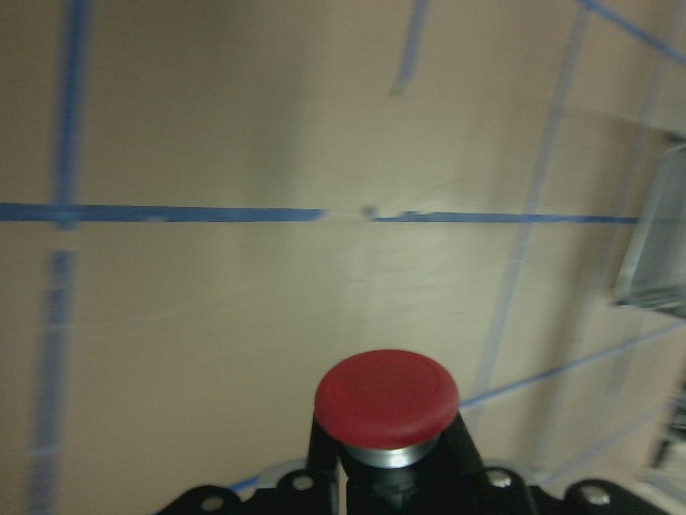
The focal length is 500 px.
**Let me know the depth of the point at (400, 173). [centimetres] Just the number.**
44.2

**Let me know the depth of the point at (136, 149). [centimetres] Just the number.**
29.9

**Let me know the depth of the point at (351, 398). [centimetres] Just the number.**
13.0

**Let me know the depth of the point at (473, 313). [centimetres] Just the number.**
58.1

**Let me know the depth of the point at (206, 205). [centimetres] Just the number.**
33.7

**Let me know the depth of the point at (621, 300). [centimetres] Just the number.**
83.1

